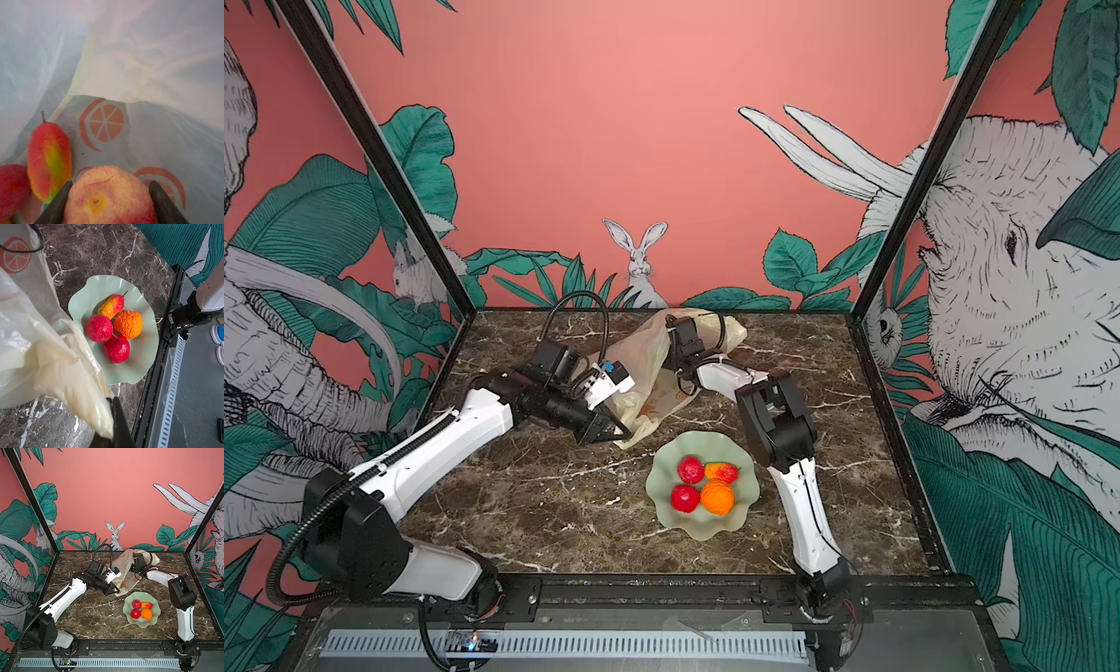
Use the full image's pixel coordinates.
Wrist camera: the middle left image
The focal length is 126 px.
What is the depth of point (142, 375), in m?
0.273
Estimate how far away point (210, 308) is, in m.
0.333
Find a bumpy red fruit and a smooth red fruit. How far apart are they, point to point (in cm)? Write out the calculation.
Bumpy red fruit: pixel (98, 328), depth ≈ 24.5 cm
Smooth red fruit: pixel (116, 349), depth ≈ 26.0 cm
Offset across the image ≈ 5.4 cm
Depth offset = 26.0 - 24.5 = 1.5 cm
Distance = sqrt(offset across the image^2 + depth offset^2) = sqrt(5.4^2 + 1.5^2) = 5.6 cm
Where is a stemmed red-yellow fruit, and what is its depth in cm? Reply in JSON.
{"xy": [112, 306], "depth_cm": 28.9}
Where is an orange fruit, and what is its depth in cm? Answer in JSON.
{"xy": [127, 324], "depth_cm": 28.2}
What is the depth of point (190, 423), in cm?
39.9
